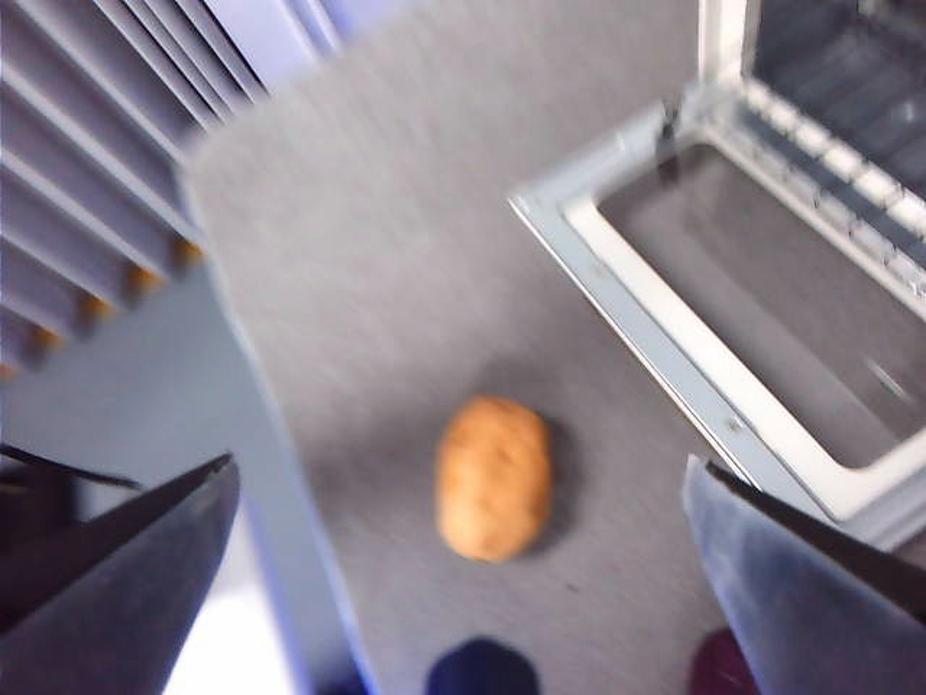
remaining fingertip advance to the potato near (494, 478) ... 18.6 cm
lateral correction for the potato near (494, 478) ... right
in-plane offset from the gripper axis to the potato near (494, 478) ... 1.1 cm right; 12.2 cm down
